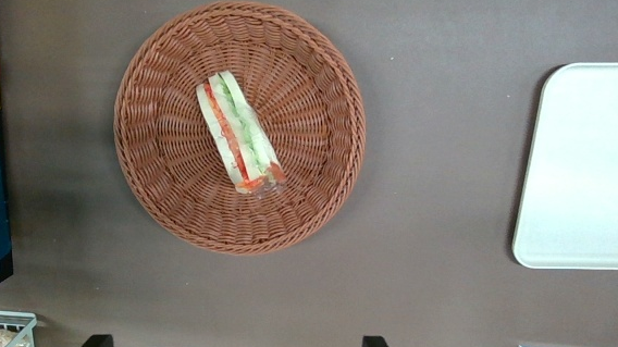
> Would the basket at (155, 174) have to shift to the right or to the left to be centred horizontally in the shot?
right
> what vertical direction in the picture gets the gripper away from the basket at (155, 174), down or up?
down
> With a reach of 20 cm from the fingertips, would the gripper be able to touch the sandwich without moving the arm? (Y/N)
N
